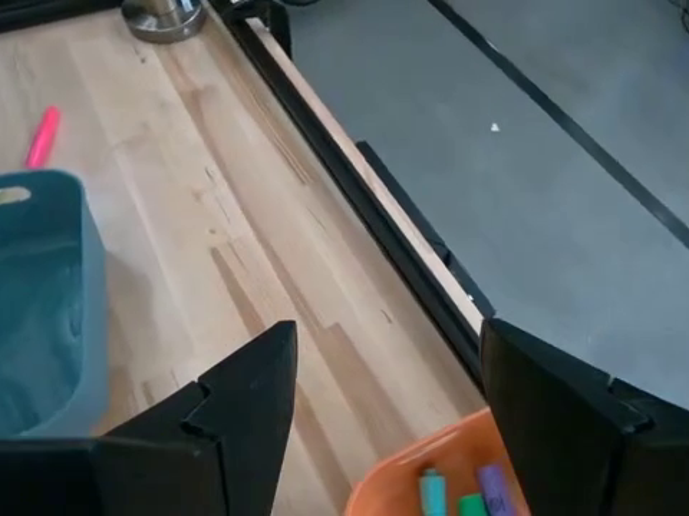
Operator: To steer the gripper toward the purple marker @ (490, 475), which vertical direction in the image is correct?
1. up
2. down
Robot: 2.
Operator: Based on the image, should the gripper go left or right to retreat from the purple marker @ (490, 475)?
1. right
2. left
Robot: 2.
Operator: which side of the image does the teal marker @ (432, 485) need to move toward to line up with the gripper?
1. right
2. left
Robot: 2.
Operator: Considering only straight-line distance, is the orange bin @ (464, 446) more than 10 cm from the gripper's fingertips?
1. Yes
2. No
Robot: 1.
